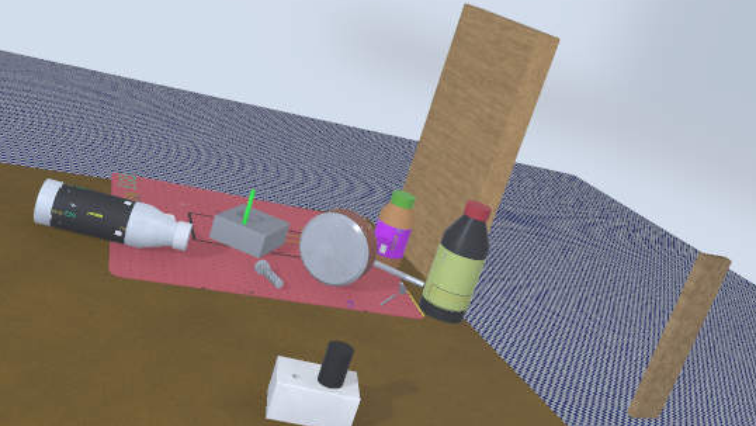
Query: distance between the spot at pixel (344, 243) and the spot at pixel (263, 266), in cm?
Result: 9.2 cm
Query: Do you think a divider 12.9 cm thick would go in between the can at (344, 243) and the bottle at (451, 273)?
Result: No
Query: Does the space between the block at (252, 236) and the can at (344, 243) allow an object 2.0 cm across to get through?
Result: Yes
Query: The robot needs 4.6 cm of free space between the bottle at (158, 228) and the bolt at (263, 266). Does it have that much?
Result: Yes
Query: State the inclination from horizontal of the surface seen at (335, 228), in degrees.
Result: 90°
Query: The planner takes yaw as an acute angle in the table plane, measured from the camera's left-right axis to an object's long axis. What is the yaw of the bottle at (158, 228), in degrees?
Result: 4°
